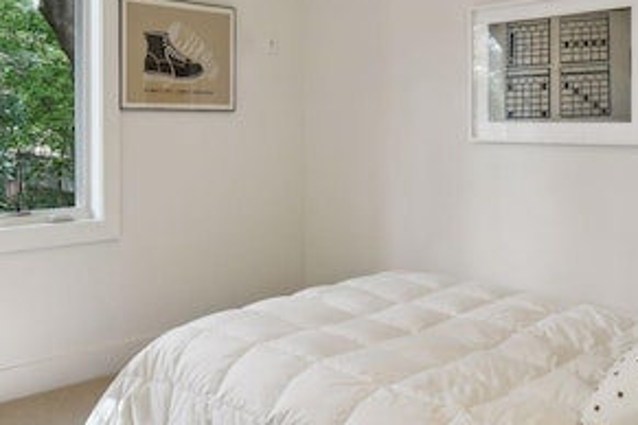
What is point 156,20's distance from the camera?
11.6ft

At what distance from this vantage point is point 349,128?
13.6 ft

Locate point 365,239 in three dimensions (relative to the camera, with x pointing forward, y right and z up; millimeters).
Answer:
(4151, 236, -140)

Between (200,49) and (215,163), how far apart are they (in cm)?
61

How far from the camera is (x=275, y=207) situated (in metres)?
4.26

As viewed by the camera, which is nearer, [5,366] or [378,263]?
[5,366]

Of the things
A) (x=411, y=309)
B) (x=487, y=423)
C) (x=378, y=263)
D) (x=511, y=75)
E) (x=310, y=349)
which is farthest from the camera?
(x=378, y=263)

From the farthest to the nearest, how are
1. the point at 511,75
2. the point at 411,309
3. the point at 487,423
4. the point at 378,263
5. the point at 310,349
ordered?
the point at 378,263 → the point at 511,75 → the point at 411,309 → the point at 310,349 → the point at 487,423

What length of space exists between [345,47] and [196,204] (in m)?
1.21

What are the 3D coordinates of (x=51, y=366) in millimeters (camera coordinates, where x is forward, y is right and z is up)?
(3297, -1209, -693)

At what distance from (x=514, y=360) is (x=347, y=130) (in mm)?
2037

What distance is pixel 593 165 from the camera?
3322mm

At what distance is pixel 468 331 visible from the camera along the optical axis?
2621 millimetres

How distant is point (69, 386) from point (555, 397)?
7.11ft

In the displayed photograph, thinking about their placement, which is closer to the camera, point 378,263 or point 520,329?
point 520,329

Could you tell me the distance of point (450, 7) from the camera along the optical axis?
3.65 metres

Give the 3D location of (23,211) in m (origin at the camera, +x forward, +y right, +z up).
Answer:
(3.29, -1.36, 0.00)

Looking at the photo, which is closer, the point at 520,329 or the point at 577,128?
the point at 520,329

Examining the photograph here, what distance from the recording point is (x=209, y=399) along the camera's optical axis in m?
2.27

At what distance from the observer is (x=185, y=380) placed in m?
2.37

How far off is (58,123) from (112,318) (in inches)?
38.2

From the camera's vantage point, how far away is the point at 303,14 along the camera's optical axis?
4.28 metres

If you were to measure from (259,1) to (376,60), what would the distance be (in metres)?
0.73
